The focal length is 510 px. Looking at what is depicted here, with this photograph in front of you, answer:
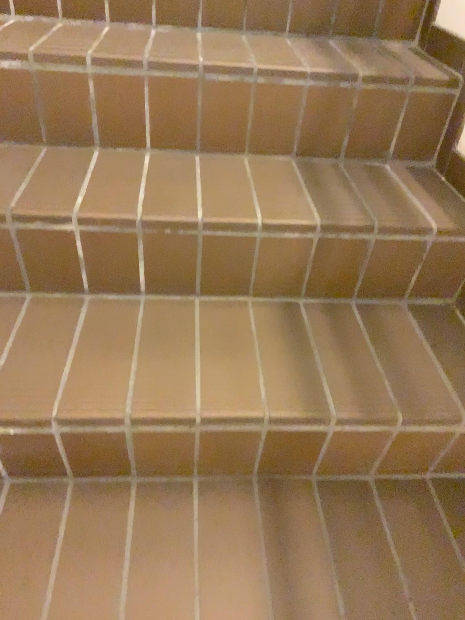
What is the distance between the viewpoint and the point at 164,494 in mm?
871

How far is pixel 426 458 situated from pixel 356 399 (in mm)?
189

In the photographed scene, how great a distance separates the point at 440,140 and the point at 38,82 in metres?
0.82

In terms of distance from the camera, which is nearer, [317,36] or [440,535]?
[440,535]

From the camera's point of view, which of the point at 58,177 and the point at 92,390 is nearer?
the point at 92,390

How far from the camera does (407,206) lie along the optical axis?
1.00 metres

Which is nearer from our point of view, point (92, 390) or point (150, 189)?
point (92, 390)

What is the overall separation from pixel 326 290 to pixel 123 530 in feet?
1.86

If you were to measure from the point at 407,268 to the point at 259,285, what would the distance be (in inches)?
11.2

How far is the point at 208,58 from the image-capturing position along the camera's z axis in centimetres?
110

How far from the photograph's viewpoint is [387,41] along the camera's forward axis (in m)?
1.23

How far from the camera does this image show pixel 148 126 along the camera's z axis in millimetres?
1052

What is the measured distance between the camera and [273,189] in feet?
3.30

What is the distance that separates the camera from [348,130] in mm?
1091

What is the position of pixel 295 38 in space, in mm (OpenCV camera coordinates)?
(155, -643, 1251)

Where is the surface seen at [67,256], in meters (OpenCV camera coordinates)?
(-0.29, -0.08, 0.91)

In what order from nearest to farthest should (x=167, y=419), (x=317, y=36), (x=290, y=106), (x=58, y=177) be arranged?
1. (x=167, y=419)
2. (x=58, y=177)
3. (x=290, y=106)
4. (x=317, y=36)

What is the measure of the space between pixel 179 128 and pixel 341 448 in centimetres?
70

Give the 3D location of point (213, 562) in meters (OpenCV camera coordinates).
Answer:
(-0.03, 0.40, 0.79)

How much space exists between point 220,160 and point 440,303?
21.3 inches

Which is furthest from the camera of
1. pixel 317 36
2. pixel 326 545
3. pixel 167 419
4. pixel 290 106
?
pixel 317 36

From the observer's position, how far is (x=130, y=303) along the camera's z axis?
3.20ft

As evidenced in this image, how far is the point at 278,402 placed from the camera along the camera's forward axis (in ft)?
2.63
